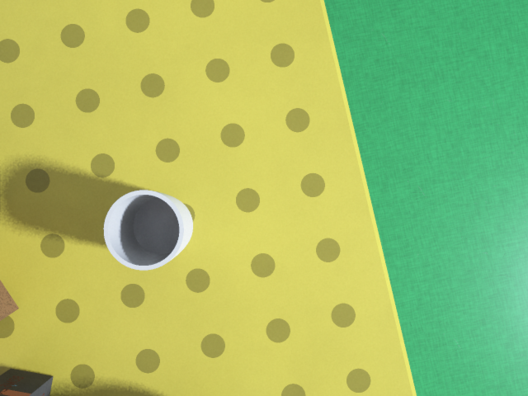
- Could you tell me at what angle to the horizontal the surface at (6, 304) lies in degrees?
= 90
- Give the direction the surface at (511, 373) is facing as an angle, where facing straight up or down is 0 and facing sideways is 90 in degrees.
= 0
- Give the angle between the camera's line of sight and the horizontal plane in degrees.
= 89
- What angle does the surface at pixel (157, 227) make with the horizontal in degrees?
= 0
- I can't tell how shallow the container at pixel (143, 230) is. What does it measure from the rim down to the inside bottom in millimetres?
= 41
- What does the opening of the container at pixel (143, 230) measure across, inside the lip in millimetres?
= 27
